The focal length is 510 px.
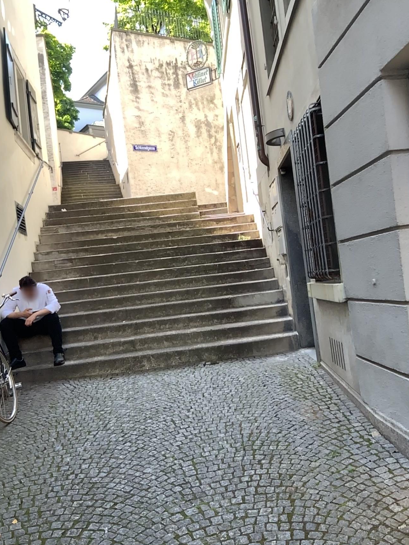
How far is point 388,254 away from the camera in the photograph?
2861 millimetres

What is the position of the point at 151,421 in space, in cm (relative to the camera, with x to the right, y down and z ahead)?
(-41, 115, 395)

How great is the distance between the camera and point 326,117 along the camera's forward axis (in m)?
3.52

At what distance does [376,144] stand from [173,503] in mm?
2226

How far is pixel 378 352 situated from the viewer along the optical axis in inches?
122

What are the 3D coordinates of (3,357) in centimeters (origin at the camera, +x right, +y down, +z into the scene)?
(-180, 76, 461)

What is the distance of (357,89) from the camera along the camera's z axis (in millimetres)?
2948

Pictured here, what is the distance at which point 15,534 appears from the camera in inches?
100

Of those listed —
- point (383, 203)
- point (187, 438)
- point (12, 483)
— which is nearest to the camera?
point (383, 203)

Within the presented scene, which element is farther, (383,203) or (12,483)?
(12,483)

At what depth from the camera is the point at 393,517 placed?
2.26 meters

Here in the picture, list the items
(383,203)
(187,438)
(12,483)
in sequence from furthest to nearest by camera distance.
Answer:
(187,438), (12,483), (383,203)

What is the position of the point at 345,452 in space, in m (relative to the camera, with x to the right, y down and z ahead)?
(0.82, 1.05, 2.97)

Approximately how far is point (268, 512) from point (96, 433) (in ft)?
5.78

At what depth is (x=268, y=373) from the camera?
4927 millimetres

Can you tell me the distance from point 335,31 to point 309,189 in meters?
1.27

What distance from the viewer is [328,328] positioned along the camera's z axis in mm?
4290

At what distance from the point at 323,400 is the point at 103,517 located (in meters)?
1.96

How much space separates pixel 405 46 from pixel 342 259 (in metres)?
1.48

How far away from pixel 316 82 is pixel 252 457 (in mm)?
2655

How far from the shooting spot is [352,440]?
3.12 meters

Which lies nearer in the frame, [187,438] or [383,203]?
[383,203]
